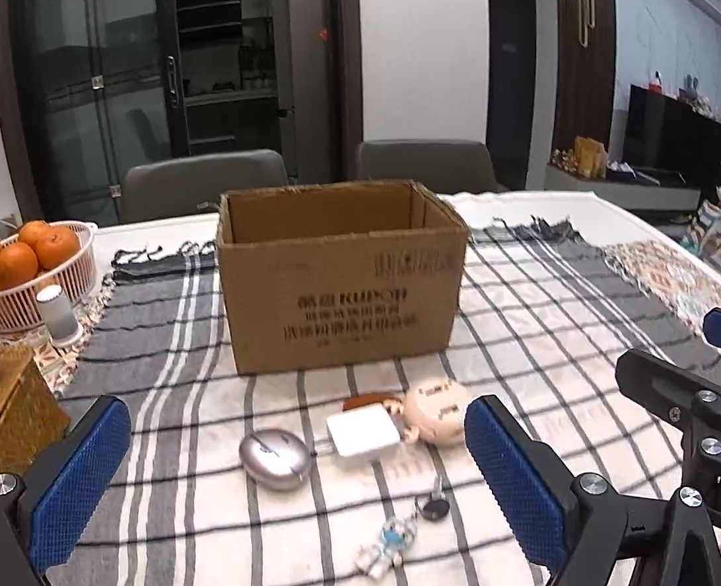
Could you work out the distance between the point at (x=308, y=471) and the point at (x=552, y=56), in inches?
124.7in
Checking: how far is the point at (x=308, y=471) from my camera right now, in inches?
11.8in
Nearer to camera: the point at (x=552, y=56), or the point at (x=328, y=389)?
the point at (x=328, y=389)
Say the depth of the point at (x=319, y=571). Measure in inches.
9.4in
How far does the camera sit from the point at (x=212, y=69), in inches?
121.9in
Is the point at (x=220, y=574) at less than 14in from the camera? (yes/no)
yes
I need the actual distance from the point at (x=319, y=571) to the point at (x=212, y=69), not the on-screen one. Measure in inches.
151.1in
What's the range from the camera to the point at (x=111, y=211), in inches?
61.8in
